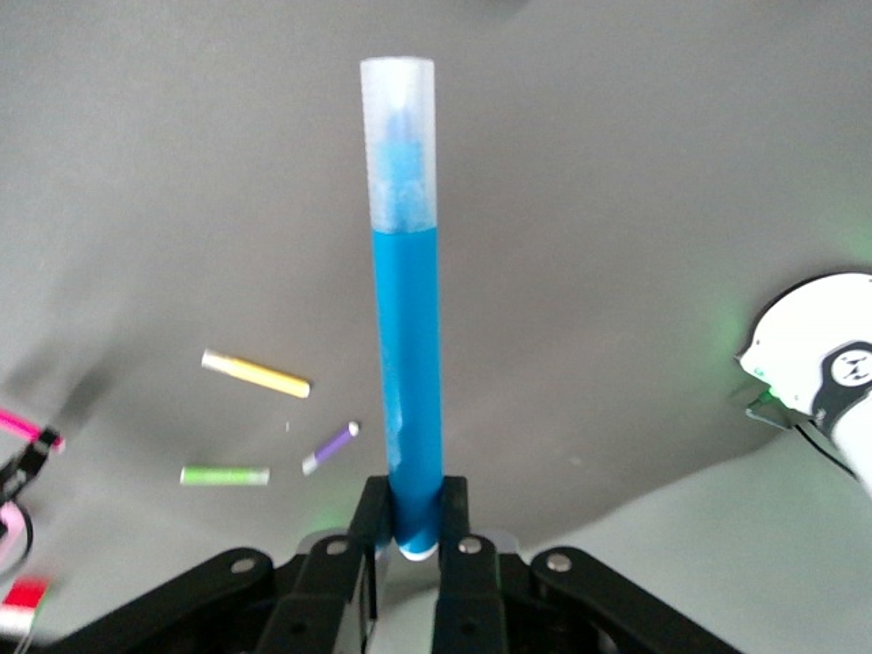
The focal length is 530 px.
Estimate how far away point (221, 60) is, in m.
0.418
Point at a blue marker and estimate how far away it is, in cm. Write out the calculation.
Pixel: (403, 312)
Edge pixels: (376, 309), (438, 308)
Apparent size = sqrt((438 - 376)^2 + (309 - 308)^2) = 62 px
Real size: about 1.5 cm
Distance = focal length * real size / apparent size = 530 * 1.5 / 62 = 12.8 cm
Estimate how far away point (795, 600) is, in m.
0.694
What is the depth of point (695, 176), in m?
0.490
